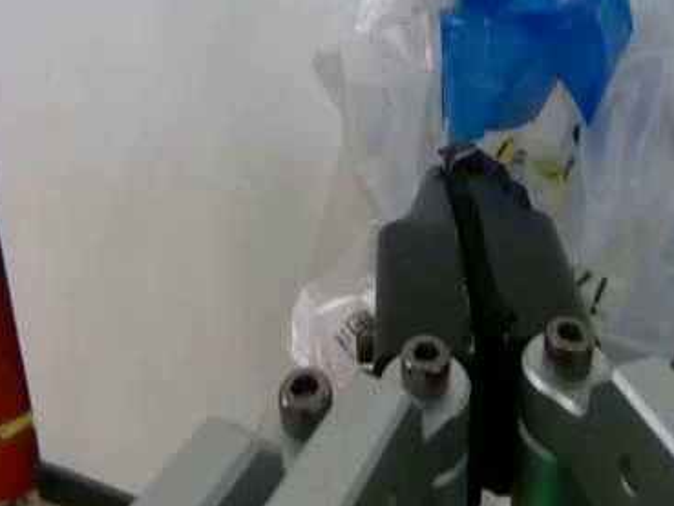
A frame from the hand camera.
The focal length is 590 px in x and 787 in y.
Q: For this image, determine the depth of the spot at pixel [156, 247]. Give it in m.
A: 0.714 meters
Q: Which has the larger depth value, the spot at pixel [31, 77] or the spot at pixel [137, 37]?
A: the spot at pixel [31, 77]
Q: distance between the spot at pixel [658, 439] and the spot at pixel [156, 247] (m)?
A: 0.691 meters
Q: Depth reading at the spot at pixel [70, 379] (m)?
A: 0.870 meters
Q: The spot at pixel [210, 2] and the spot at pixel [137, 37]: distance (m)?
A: 0.114 meters
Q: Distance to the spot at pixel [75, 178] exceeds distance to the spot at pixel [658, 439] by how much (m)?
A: 0.702 meters
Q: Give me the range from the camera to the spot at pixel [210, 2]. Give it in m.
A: 0.596 meters
